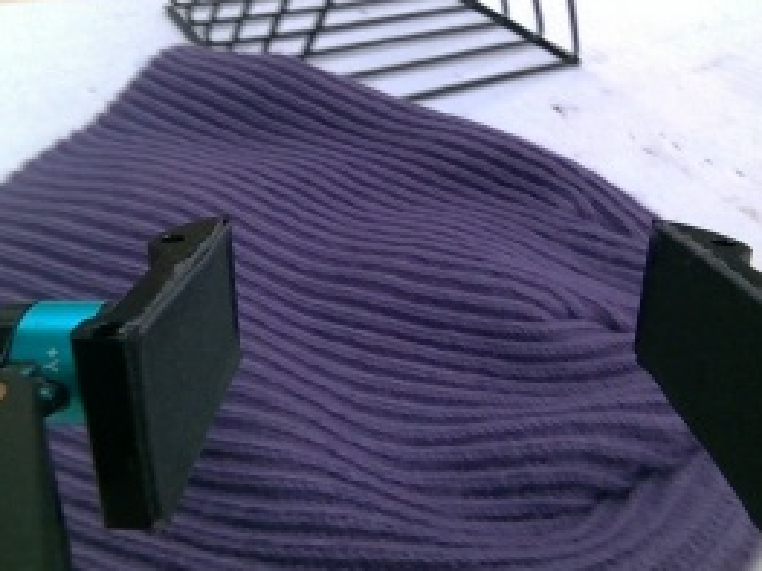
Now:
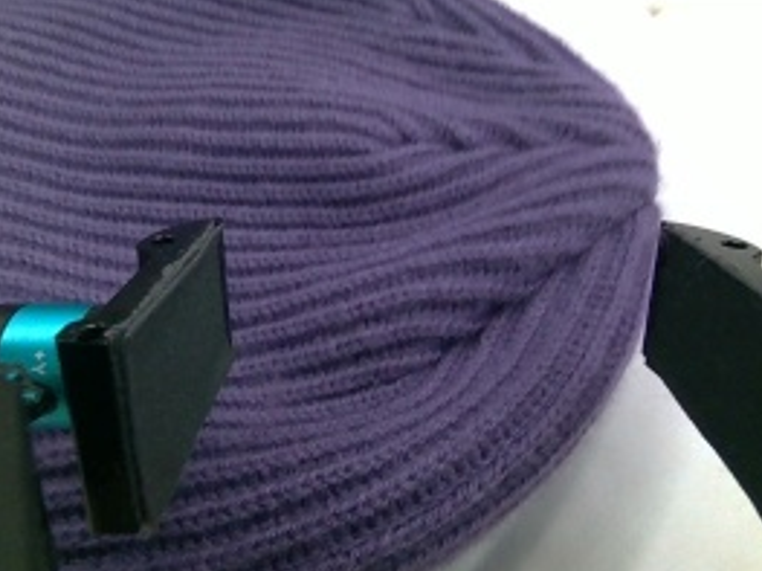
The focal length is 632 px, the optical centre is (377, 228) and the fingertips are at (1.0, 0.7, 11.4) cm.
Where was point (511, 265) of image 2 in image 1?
[661, 436]
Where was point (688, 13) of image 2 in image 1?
out of view
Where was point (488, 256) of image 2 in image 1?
[641, 424]
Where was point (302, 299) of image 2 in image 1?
[478, 431]
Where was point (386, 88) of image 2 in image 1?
[553, 269]
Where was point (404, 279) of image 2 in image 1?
[567, 431]
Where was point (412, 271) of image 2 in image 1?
[576, 425]
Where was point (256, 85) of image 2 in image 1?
[448, 250]
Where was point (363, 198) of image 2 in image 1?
[532, 357]
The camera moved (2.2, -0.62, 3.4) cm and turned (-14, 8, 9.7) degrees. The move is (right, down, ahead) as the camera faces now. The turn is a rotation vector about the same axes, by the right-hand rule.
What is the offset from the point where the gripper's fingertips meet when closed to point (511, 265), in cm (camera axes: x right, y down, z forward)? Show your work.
Same point in image 1: (661, 436)
Lens distortion: small
With the camera's turn undone = (661, 436) rotated by (14, -8, -9.7) degrees = (567, 230)
Shift in x = 567 - 511 = 56 px
Pixels from centre = 567 - 377 = 190 px
Depth = (focal length * move right - pixels from centre * move ahead) / shift = (632 * 2.2 - 190 * 3.4) / 56 = (1390.4 - 646) / 56 = 744.4 / 56 = 13.3 cm
Right of the camera = (x - centre x) * depth / focal length = (511 - 377) * 13.3 / 632 = 2.8 cm
Down from the camera = (y - centre y) * depth / focal length = (265 - 228) * 13.3 / 632 = 0.8 cm
Offset = (right, down, depth) - fingertips = (2.8, 0.8, 13.3) - (1.0, 0.7, 11.4) = (1.8, 0.1, 1.9) cm
Between the fingers? no
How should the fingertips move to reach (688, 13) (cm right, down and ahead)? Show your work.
Same point in image 1: out of view, so can't triangulate
Depth by eye ~ 23.0 cm
Right of the camera = (x - centre x) * depth / focal length = (688 - 377) * 23.0 / 632 = 11.3 cm
Down from the camera = (y - centre y) * depth / focal length = (13 - 228) * 23.0 / 632 = -7.8 cm
Offset = (right, down, depth) - fingertips = (11.3, -7.8, 23.0) - (1.0, 0.7, 11.4) = (10.3, -8.5, 11.6) cm
Between the fingers? no
